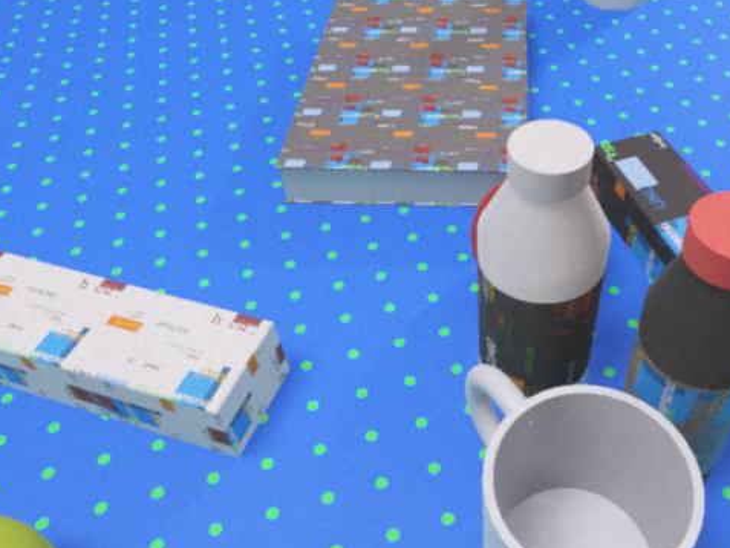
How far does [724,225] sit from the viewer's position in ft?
0.670

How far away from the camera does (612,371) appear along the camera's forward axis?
338mm

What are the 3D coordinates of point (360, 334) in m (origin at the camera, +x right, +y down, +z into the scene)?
(-0.002, 0.031, 0.372)

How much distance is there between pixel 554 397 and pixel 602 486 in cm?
6.9

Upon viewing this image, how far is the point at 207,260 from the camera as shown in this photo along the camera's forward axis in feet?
1.380

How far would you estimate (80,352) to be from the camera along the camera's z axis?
33.7 centimetres

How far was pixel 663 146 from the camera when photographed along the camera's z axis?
389 millimetres

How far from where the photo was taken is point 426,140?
1.397 feet

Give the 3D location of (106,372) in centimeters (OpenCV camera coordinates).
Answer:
(-10.8, 4.1, 32.8)

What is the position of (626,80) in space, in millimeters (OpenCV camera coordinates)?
(187, -139, 492)

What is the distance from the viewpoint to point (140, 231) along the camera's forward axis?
0.443 metres

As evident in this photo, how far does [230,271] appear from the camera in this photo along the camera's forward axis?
413 mm

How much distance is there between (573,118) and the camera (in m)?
0.469
